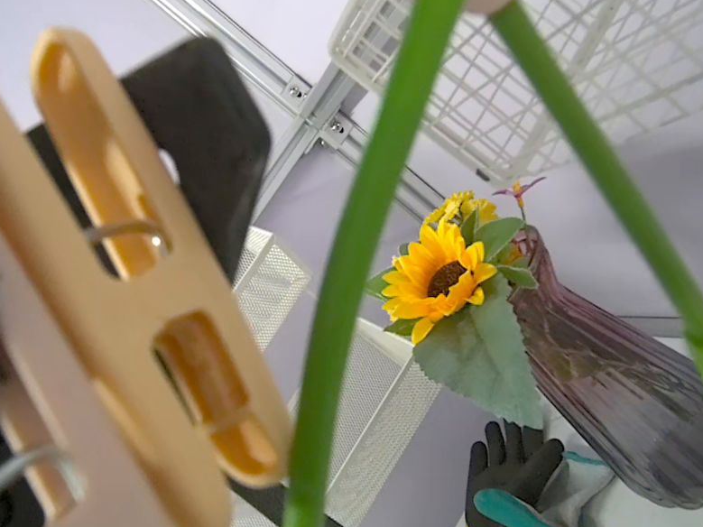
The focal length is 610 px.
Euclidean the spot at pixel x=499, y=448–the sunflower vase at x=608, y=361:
0.277m
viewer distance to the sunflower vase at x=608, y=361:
0.447m
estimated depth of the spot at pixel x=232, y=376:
0.070m
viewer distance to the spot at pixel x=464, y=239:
0.408m
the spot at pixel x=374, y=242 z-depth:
0.063m
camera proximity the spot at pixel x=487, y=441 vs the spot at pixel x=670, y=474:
the spot at pixel x=670, y=474
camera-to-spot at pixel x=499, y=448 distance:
0.692m
